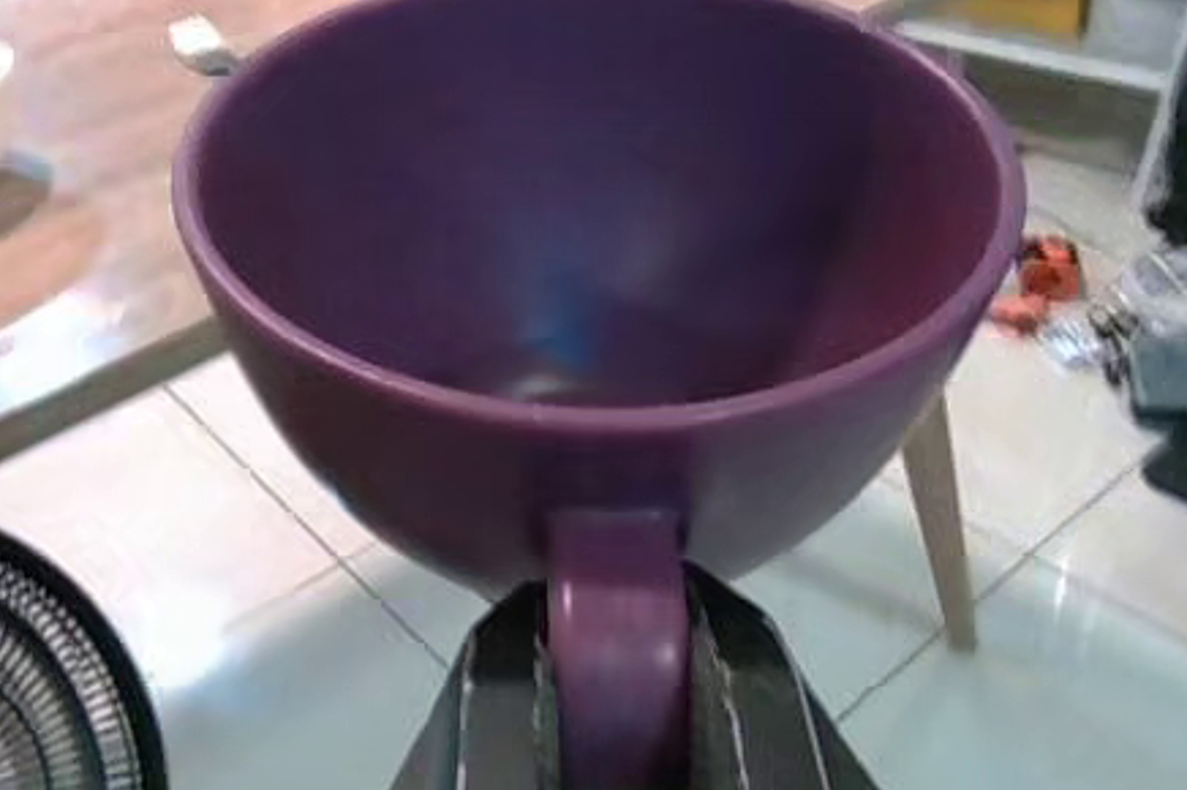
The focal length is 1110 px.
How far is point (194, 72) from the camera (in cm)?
57.7
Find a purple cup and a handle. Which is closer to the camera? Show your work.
Purple cup: at (594, 265), depth ≈ 17.5 cm
Handle: at (616, 597), depth ≈ 9.1 cm
Comparison: 9.1 < 17.5
Closer to the camera: handle
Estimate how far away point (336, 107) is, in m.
0.146
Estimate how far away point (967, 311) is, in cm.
9.9
